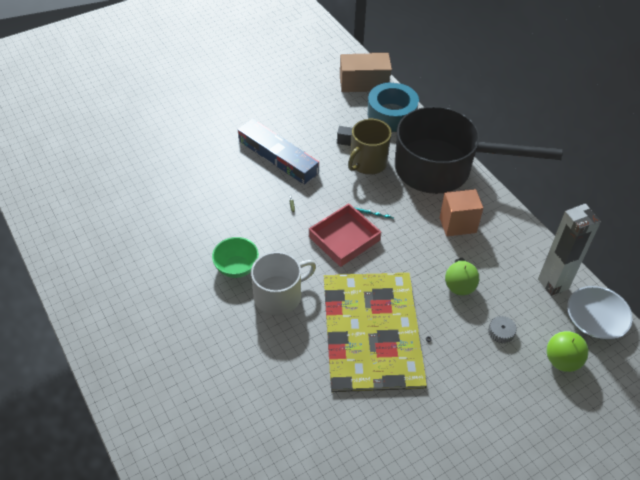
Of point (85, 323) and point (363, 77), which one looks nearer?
point (85, 323)

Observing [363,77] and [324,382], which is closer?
[324,382]

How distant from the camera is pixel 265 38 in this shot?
6.276ft

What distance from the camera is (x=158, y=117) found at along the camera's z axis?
1722 mm

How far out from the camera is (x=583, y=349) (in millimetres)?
1284

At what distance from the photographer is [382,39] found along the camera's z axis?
343.7 centimetres

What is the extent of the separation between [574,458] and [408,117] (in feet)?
2.493

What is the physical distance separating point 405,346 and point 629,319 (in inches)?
16.31

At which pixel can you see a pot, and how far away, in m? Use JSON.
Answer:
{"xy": [444, 144], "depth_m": 1.673}

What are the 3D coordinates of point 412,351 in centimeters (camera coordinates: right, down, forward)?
(16.4, 19.7, 133.1)

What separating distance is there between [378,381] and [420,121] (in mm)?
620

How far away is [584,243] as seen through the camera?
1.316 meters

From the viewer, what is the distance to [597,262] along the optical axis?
2.646 meters

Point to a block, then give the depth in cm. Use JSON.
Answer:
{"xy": [364, 71], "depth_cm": 174.1}

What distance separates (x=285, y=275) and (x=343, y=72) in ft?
1.842

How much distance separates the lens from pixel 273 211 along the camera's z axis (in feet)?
5.077

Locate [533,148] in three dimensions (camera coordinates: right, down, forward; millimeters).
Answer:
(428, -184, 1510)

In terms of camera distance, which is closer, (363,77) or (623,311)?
(623,311)

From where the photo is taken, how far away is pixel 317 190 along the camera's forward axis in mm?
1586
